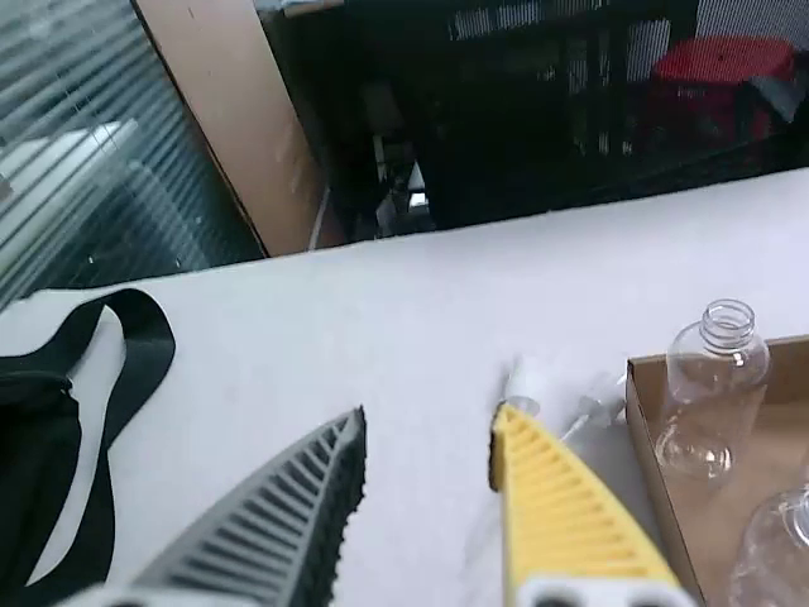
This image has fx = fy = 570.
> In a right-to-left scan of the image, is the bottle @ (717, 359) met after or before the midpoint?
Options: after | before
before
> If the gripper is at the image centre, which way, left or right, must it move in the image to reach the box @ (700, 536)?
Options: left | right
right
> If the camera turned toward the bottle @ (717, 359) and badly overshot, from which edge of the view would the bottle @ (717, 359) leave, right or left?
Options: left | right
left
